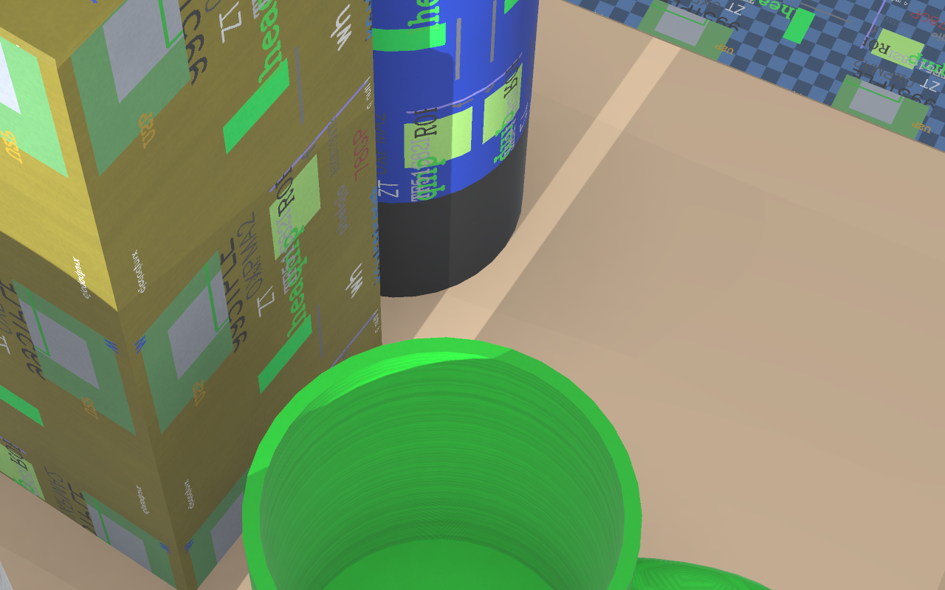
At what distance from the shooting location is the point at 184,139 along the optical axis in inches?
12.49

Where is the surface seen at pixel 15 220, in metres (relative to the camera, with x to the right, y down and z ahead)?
(-0.073, -0.012, 0.324)

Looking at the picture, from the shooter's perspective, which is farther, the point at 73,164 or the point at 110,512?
the point at 110,512

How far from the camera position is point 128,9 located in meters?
0.282

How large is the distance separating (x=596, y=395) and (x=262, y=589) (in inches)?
5.41

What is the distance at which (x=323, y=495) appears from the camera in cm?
39.5

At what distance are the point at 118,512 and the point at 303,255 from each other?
7.1 centimetres

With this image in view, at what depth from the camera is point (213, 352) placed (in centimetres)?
37.3

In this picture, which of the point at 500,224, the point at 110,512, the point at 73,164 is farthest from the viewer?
the point at 500,224

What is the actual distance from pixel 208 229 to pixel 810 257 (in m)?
0.186

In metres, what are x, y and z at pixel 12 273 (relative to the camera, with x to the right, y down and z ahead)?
(-0.078, -0.004, 0.344)

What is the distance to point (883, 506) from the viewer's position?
448mm

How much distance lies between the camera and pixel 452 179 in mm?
435

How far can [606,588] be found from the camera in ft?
1.256

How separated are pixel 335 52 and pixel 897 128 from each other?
1354 mm

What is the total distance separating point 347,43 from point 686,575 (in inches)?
4.34

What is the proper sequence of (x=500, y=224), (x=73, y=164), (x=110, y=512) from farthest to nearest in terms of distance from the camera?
(x=500, y=224), (x=110, y=512), (x=73, y=164)

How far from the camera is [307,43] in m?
0.339

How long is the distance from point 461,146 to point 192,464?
89 millimetres

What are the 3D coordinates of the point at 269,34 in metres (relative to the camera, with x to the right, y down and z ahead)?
(-0.032, -0.042, 0.325)

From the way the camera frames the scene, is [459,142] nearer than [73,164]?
No

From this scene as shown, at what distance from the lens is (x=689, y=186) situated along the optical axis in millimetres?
490

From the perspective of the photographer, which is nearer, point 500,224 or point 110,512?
point 110,512
